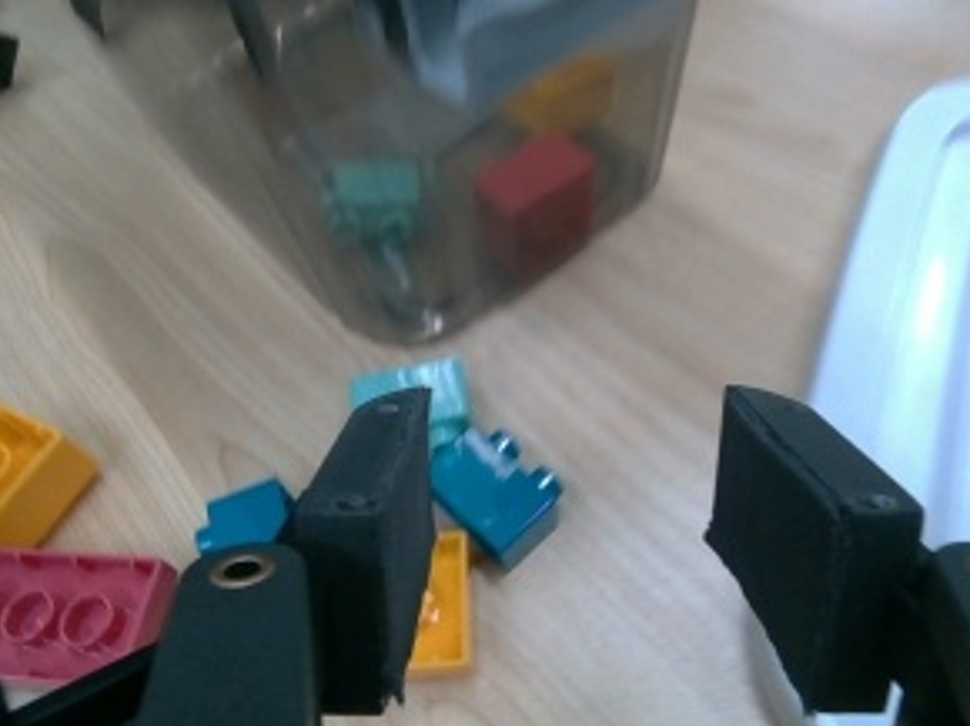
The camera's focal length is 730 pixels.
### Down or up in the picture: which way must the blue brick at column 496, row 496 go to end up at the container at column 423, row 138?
Up.

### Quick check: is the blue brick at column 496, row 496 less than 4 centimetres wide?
Yes.

